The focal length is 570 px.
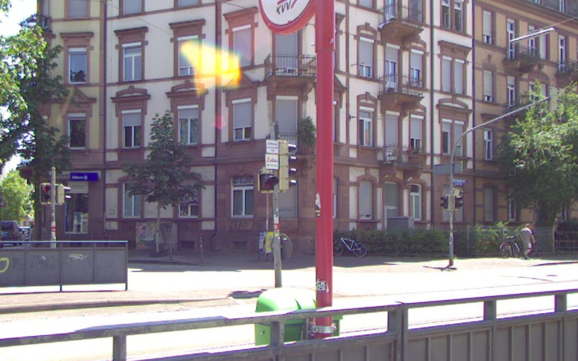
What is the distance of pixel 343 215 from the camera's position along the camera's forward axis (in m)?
30.6

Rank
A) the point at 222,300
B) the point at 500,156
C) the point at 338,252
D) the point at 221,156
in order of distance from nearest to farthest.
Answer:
the point at 222,300 → the point at 338,252 → the point at 221,156 → the point at 500,156

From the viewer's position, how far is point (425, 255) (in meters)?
27.5

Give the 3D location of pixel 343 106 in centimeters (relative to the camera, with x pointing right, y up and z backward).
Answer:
(269, 367, -3111)

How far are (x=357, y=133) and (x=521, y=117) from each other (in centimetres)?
894

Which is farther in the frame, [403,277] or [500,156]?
[500,156]

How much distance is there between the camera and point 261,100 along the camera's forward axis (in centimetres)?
2876

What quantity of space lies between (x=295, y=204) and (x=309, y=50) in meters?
26.1

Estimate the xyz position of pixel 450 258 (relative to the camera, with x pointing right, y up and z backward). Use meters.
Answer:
(6.82, -3.28, -26.18)

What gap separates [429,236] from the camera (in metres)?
29.3

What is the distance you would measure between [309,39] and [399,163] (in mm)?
31402

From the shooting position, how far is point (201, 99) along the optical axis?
30.2 m

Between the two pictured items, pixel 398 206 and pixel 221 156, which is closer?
pixel 221 156

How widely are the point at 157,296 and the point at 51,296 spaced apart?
1966 millimetres

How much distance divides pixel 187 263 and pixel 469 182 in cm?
2248

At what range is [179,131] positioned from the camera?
31.0 metres

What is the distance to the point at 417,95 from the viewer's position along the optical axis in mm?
35076

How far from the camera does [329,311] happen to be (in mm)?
9517

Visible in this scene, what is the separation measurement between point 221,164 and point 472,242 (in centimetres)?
1301

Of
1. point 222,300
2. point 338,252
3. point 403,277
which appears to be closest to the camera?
point 222,300

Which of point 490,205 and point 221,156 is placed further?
point 490,205

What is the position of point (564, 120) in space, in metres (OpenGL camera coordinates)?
(15.05, 3.16, -35.47)

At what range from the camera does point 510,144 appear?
34.5 meters
